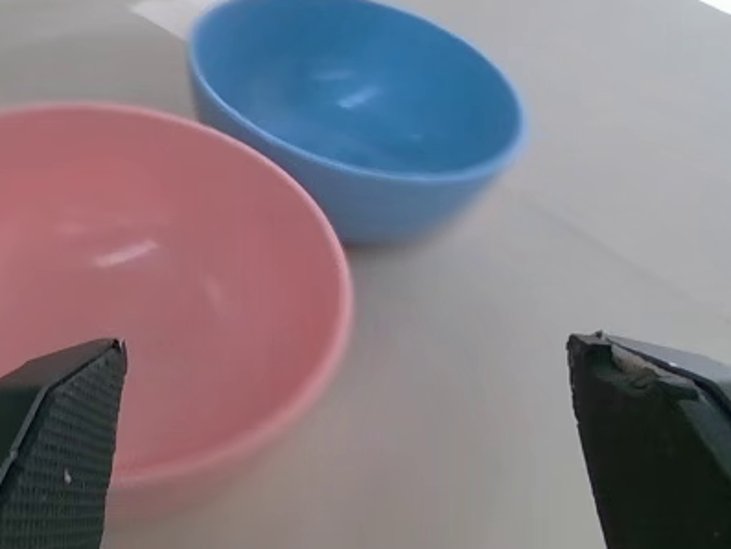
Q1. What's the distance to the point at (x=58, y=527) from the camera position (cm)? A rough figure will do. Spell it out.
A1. seven centimetres

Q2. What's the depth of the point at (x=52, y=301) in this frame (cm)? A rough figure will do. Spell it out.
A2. twenty-three centimetres

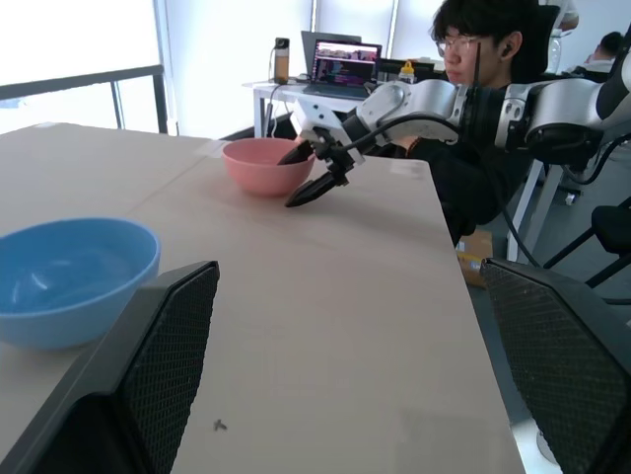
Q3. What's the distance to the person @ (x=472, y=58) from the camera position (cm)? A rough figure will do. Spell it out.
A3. eighty-five centimetres

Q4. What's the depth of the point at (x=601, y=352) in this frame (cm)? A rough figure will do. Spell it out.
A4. six centimetres

